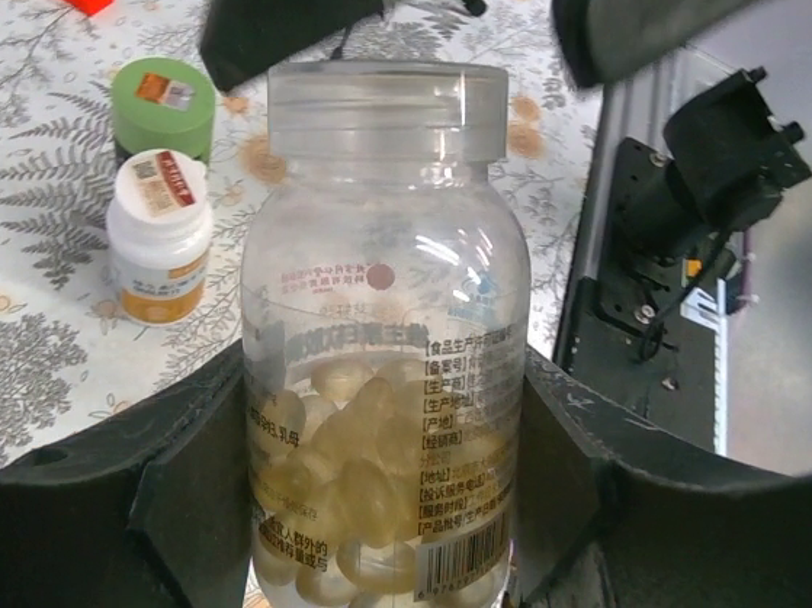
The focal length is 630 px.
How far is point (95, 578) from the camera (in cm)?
6.1
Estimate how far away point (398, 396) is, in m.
0.092
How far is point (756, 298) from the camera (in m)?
0.523
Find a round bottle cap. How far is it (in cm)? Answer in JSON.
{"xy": [160, 89], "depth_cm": 30.6}
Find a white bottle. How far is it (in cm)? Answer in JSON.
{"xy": [160, 212], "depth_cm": 27.3}
